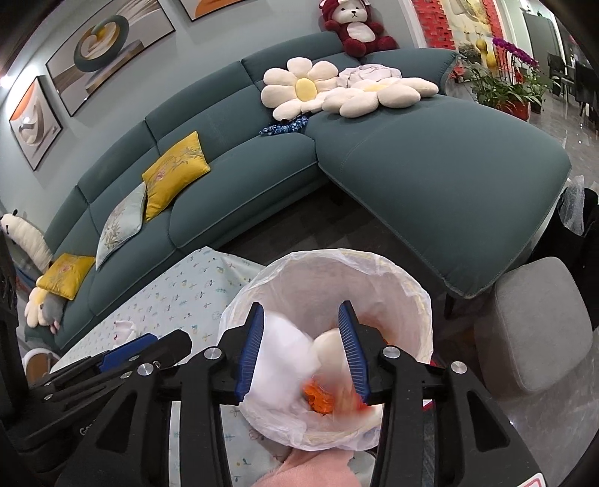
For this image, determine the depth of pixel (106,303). Approximately 82.7 cm.
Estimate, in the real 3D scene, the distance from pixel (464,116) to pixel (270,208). Somewhere around 81.2 cm.
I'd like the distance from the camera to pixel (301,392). 24.2 cm.
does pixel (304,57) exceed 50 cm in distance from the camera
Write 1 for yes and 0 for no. 1
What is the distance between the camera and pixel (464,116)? Depth: 50.9 cm.
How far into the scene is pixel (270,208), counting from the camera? Roughly 93.3 cm.
